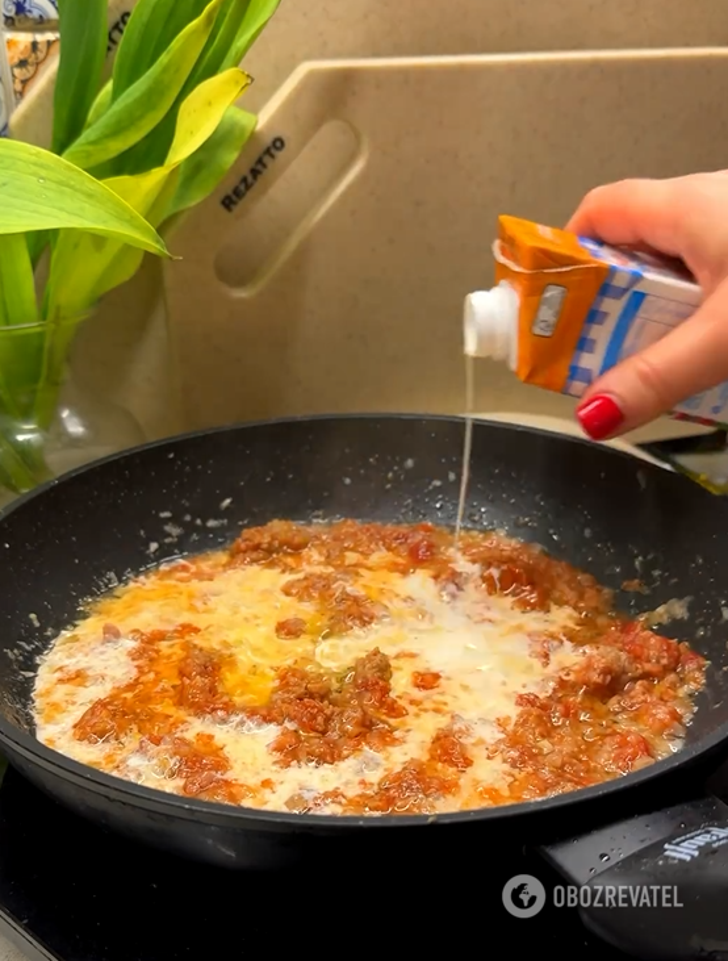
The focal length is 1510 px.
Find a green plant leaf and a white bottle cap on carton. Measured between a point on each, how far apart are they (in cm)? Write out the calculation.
Green plant leaf: pixel (143, 195), depth ≈ 59.5 cm
White bottle cap on carton: pixel (492, 324), depth ≈ 55.0 cm
Offset in the image plane ≈ 14.4 cm
Depth offset = 59.5 - 55.0 = 4.5 cm
Straight-line distance = √(offset in the image plane² + depth offset²) = √(14.4² + 4.5²) = 15.1 cm
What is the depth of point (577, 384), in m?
0.554
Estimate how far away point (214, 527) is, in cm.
67.5
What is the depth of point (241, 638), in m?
0.594
